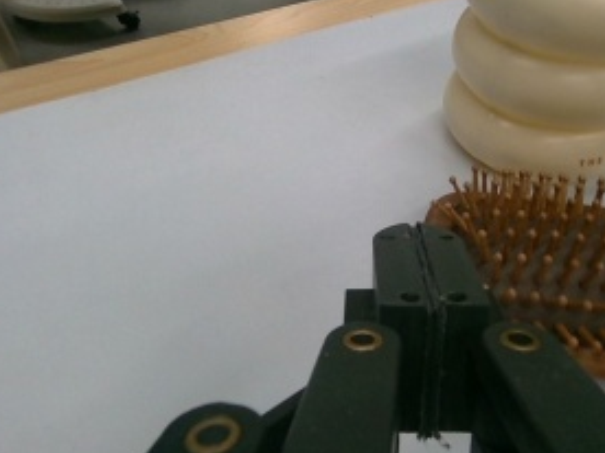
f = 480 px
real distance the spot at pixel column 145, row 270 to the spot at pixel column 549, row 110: 187 millimetres
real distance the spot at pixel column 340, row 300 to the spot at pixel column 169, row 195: 105 millimetres
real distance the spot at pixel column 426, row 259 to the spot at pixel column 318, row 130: 193 millimetres
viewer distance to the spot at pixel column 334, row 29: 355 millimetres
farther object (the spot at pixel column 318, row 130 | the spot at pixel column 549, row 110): the spot at pixel column 318, row 130
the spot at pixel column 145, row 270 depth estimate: 213 millimetres
